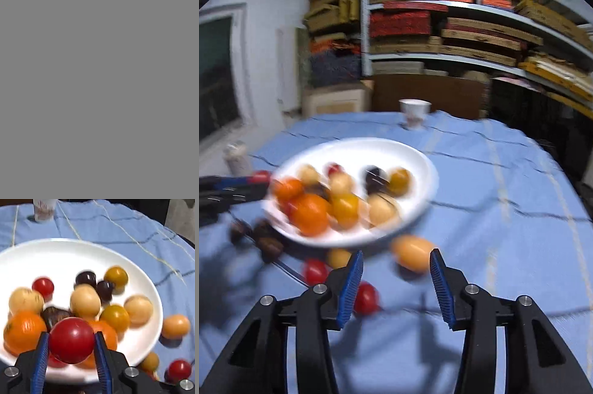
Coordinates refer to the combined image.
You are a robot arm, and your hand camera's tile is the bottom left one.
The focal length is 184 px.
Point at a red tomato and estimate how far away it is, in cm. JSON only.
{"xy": [71, 340], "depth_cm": 10.5}
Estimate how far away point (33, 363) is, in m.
0.086
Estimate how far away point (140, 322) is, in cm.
22.0
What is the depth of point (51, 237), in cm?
42.4
